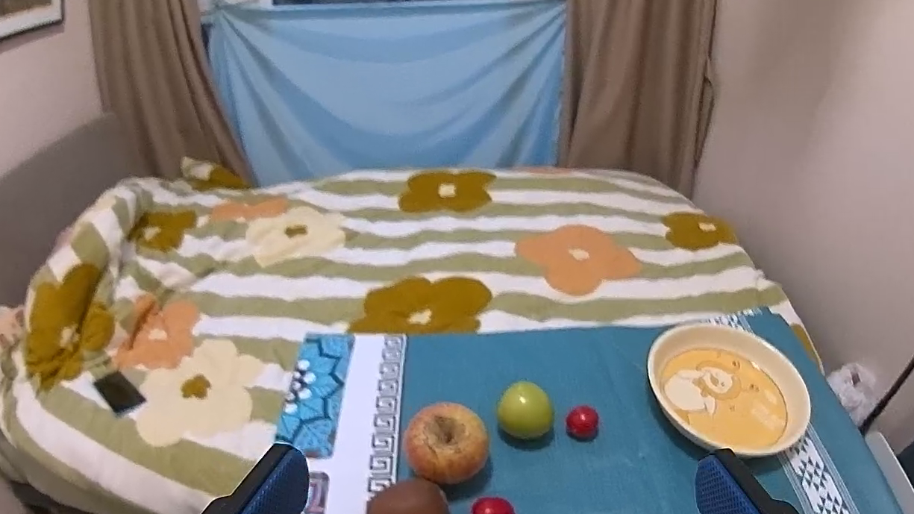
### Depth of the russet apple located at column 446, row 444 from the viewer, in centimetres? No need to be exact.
36cm

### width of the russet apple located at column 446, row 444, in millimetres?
70mm

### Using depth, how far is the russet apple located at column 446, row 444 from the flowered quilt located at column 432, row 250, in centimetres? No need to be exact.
74cm

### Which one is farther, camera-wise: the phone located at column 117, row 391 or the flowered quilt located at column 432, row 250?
the flowered quilt

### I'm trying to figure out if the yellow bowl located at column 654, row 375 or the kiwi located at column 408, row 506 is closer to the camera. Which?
the kiwi

